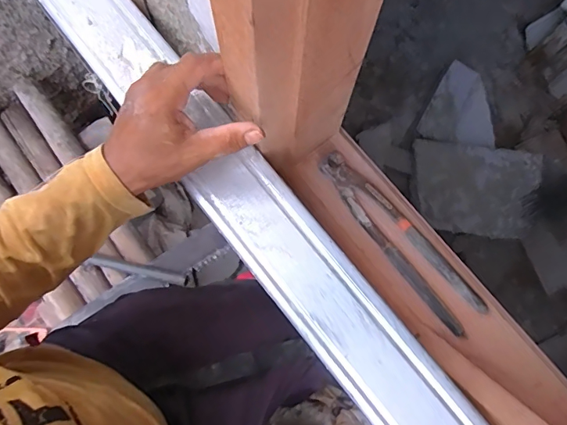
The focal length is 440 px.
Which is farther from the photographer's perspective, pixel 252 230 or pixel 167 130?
pixel 252 230

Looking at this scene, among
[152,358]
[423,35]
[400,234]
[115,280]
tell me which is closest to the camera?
[400,234]

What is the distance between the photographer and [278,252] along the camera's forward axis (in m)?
0.379

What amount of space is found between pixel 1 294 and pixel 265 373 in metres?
0.291

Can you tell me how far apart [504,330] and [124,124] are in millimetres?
401

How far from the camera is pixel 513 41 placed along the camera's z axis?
3.984ft

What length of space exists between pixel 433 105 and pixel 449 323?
0.746 meters

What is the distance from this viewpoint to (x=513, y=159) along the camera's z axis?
1000 mm

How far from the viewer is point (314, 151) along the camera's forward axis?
19.14 inches

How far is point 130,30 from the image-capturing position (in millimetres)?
426

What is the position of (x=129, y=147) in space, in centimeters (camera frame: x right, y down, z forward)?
(-11.4, -4.8, 32.9)

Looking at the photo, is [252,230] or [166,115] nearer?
[166,115]

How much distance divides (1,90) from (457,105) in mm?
1008

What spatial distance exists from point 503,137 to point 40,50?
1104 millimetres

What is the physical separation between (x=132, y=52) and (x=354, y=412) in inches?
32.26

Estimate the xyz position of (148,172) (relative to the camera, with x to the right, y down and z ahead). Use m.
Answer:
(-0.102, -0.030, 0.336)

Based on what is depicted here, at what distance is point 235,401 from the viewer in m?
0.498

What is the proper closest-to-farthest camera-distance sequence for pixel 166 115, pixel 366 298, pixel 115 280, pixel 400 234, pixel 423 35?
pixel 166 115 < pixel 366 298 < pixel 400 234 < pixel 115 280 < pixel 423 35

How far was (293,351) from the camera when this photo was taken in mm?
543

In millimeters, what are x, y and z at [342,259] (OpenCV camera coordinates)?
(51, 41, 381)

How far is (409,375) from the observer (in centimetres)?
35.6

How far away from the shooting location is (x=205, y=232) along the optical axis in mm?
836
